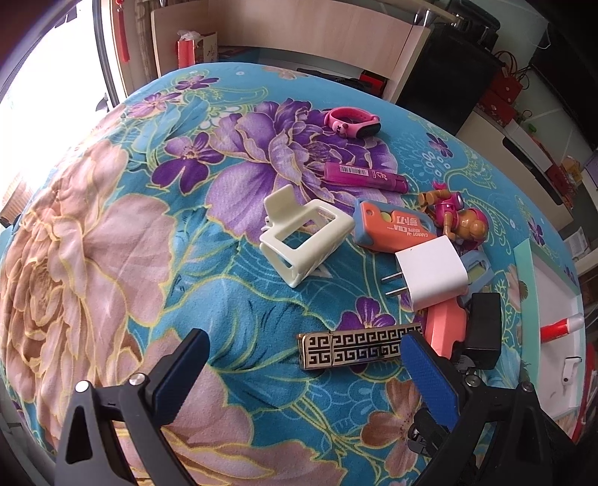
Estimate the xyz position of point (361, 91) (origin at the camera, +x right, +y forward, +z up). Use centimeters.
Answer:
(9.4, 28.7, 27.9)

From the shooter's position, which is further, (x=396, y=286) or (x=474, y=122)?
(x=474, y=122)

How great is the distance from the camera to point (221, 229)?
0.15m

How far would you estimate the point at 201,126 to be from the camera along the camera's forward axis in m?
0.19

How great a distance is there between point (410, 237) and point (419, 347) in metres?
0.09

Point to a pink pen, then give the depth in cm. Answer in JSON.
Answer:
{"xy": [363, 175], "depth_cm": 18.8}

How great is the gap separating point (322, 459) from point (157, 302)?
14.1cm

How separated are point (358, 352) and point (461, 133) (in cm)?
138.7

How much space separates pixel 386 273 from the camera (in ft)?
0.54

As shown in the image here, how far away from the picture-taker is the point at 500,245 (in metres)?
0.21

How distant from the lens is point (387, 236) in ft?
0.50

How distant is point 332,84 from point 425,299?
0.34 metres

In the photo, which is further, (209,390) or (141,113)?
(141,113)

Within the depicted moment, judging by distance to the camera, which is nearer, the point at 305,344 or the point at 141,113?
the point at 305,344

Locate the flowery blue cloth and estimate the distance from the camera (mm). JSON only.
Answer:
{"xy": [231, 292], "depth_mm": 135}

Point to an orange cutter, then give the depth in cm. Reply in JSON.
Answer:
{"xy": [393, 227], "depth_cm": 15.5}

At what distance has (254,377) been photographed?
117 millimetres

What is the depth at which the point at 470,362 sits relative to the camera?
0.12 metres

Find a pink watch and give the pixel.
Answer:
(351, 122)

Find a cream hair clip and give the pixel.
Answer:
[303,236]

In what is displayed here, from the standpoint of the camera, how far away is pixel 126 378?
0.10 metres

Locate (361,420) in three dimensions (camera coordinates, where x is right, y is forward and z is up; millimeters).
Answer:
(36, 115, -97)
